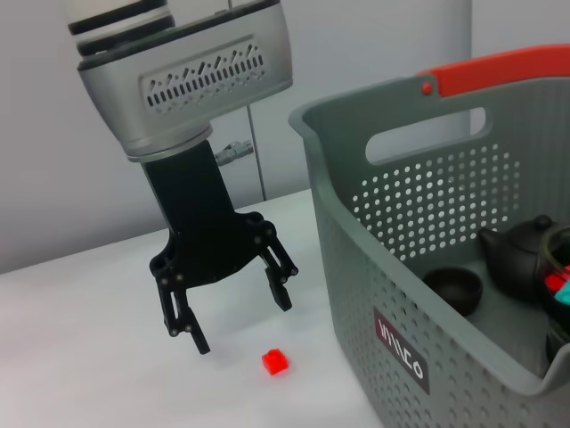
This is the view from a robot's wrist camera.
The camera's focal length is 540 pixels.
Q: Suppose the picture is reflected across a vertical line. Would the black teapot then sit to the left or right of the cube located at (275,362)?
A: Left
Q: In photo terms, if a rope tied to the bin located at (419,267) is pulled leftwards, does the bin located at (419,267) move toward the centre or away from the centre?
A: Toward the centre
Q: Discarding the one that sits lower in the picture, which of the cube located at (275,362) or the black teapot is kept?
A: The black teapot
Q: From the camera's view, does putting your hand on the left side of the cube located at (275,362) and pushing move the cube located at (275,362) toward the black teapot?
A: Yes
